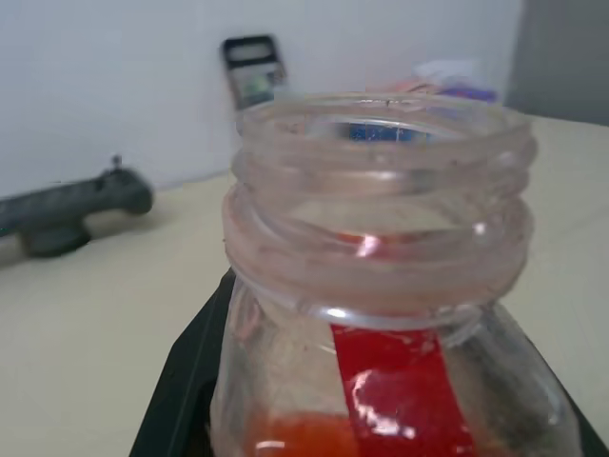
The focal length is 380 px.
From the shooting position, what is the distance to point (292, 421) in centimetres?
7.2

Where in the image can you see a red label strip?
[395,382]

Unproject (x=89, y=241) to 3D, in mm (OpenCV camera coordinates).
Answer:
(-242, 13, 423)

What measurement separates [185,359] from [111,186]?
0.396m

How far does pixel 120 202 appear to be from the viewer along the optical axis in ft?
1.312

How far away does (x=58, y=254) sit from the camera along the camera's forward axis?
39.9cm

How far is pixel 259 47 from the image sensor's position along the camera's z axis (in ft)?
1.749

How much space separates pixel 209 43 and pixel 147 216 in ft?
0.836

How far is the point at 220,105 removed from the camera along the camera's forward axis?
0.547 metres

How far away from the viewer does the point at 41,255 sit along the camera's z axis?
15.57 inches

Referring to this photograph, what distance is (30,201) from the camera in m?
0.401

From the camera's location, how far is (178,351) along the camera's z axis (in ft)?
0.236

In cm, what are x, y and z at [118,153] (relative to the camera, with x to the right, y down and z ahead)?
(-24.9, -10.2, 50.2)
